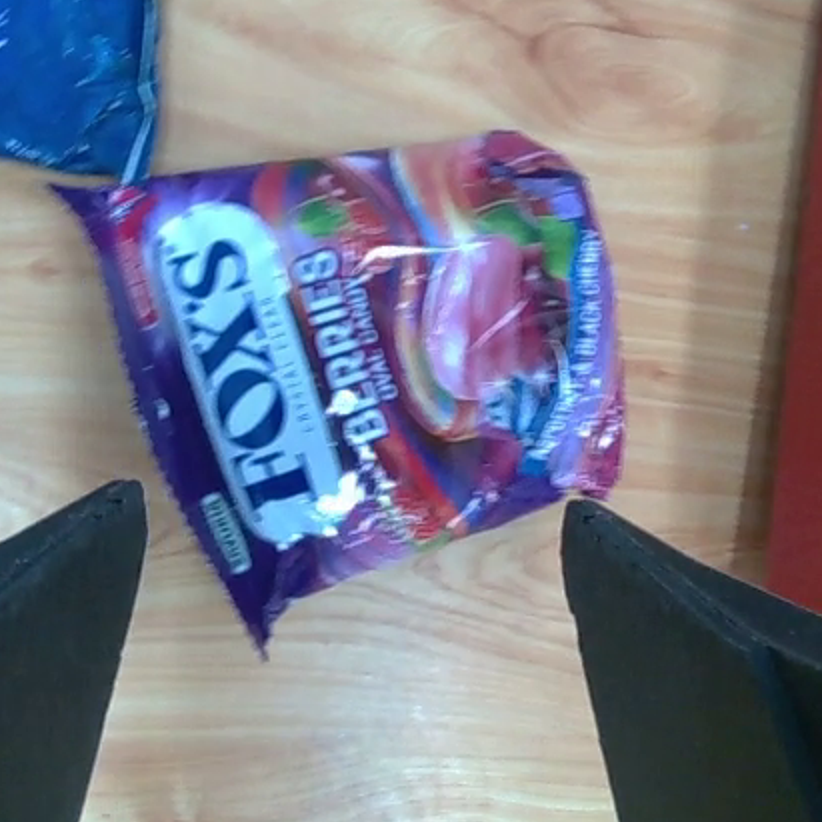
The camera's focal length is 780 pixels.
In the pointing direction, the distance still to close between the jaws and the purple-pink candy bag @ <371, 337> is 73 millimetres.
